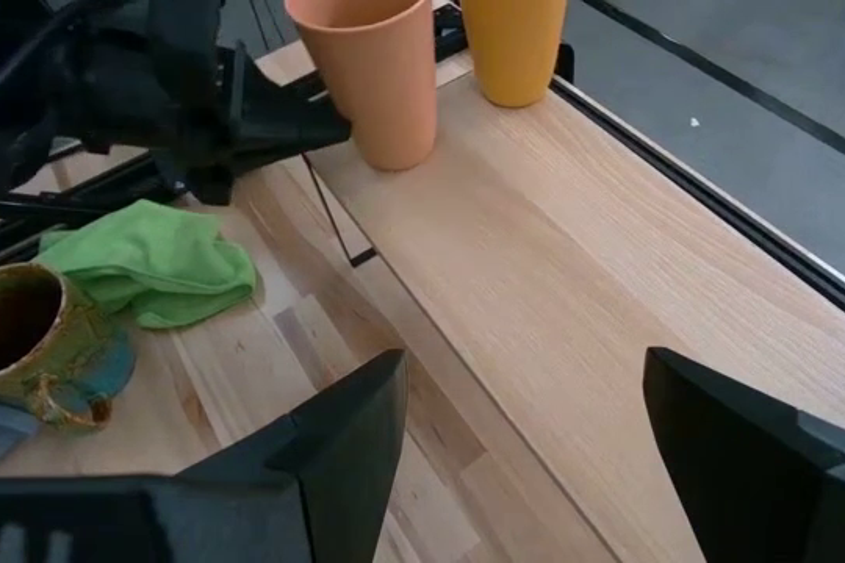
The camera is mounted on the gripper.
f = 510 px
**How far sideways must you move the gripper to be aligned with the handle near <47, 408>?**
33.1 centimeters to the left.

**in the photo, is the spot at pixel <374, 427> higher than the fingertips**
No.

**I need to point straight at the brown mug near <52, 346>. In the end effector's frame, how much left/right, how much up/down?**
Go 33.3 centimeters to the left and 12.1 centimeters down.

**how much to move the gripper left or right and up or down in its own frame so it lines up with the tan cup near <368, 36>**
To line the gripper up with the tan cup near <368, 36> in its own frame, it should move 7.7 centimeters to the left and 8.5 centimeters up.

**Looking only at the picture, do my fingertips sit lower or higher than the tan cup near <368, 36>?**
In the picture, the fingertips appear lower than the tan cup near <368, 36>.

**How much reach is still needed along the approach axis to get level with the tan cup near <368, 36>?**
Looks like 22.1 centimeters.

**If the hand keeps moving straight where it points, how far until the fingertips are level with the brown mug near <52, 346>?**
23.8 centimeters ahead.

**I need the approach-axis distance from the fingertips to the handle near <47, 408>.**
21.6 centimeters.

